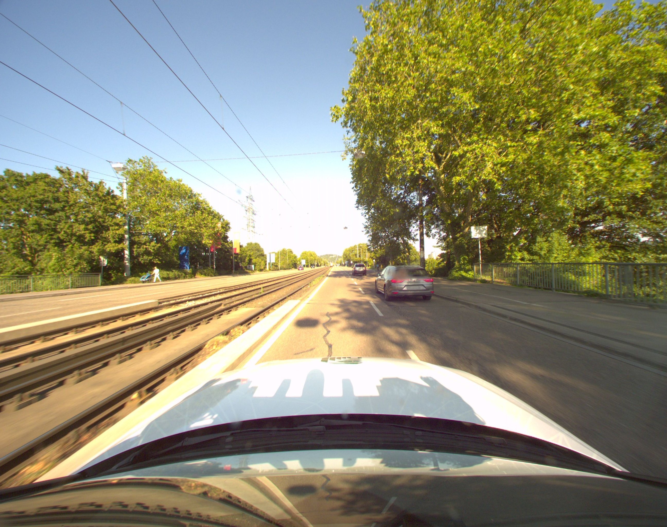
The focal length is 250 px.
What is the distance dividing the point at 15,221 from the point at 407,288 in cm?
3137

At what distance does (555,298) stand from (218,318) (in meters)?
11.4

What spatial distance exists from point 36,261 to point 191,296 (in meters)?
24.0

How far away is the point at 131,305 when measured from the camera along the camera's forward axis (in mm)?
10739

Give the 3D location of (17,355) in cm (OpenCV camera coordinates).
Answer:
(-662, 191, 514)

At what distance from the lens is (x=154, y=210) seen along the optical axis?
28.9 m

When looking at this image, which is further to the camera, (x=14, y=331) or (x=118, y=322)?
(x=118, y=322)

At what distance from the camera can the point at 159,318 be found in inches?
309

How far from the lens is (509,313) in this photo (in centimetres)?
677

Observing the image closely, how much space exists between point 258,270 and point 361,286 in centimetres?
5538

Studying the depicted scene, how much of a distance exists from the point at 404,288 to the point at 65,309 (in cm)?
1380

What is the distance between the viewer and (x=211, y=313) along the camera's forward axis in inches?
362

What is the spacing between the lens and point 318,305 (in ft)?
31.1

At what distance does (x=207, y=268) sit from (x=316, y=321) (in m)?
51.5

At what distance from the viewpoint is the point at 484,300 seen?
9110mm

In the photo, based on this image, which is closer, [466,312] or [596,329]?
[596,329]

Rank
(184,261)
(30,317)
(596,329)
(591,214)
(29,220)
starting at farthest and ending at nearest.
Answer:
(184,261)
(29,220)
(591,214)
(30,317)
(596,329)

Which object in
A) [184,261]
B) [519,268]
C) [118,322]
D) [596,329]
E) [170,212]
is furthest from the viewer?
[184,261]

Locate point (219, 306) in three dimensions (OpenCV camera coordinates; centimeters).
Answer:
(-472, 176, 996)

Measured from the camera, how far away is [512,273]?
14913mm

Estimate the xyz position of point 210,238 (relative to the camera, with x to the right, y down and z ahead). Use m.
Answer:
(-18.26, -3.36, 35.73)

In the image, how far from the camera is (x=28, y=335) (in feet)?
20.8

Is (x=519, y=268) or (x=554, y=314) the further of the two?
(x=519, y=268)
